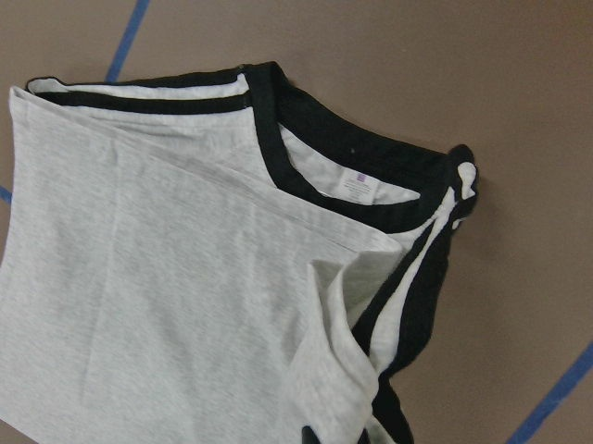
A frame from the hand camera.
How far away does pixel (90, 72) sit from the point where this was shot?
About 35.0 cm from the camera.
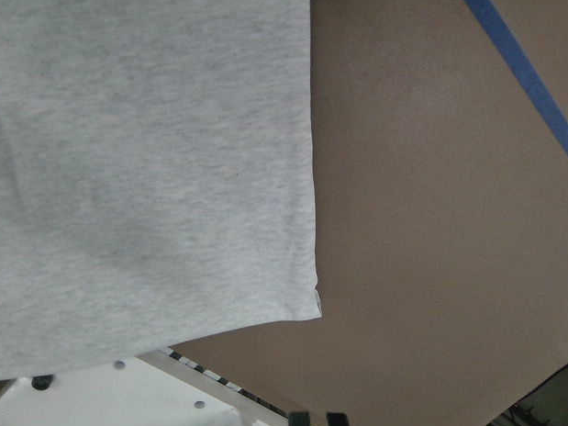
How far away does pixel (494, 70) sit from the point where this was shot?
About 22.2 cm from the camera.
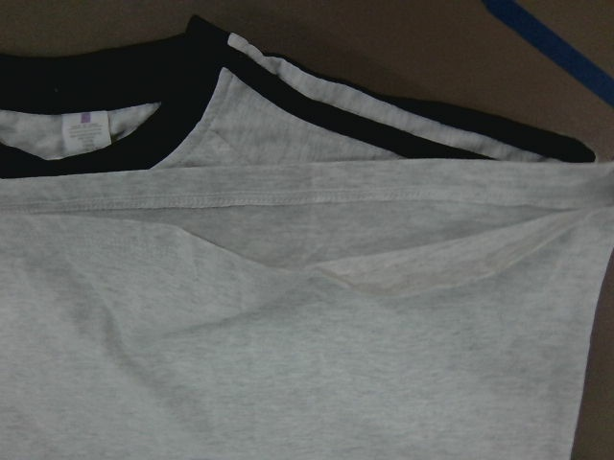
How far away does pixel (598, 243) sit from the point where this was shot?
About 23.1 cm from the camera.
